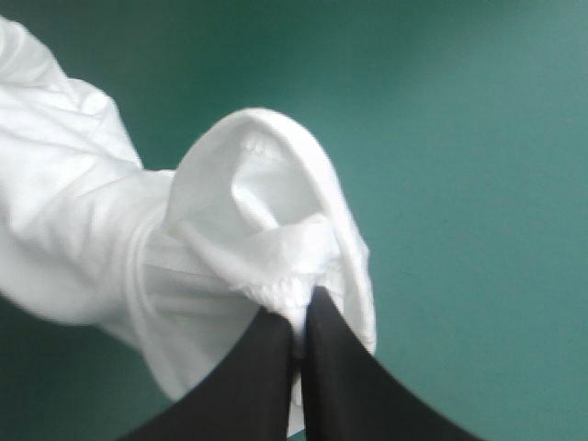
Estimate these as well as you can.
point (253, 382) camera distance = 7 centimetres
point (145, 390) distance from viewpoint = 30 centimetres
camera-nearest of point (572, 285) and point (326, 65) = point (572, 285)
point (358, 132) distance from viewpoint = 39 centimetres
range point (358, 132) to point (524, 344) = 20 centimetres
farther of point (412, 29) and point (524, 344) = point (412, 29)
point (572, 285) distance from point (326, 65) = 27 centimetres
